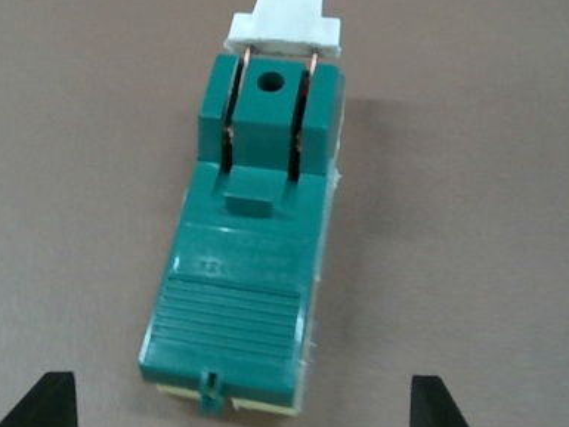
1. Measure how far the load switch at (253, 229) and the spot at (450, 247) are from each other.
Approx. 7.4 centimeters.
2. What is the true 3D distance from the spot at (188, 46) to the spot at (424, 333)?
Approx. 16.0 centimeters.
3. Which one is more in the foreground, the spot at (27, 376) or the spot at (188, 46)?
The spot at (27, 376).
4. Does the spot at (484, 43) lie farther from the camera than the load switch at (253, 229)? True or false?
True.
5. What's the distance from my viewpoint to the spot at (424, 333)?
Approx. 18.7 centimeters.
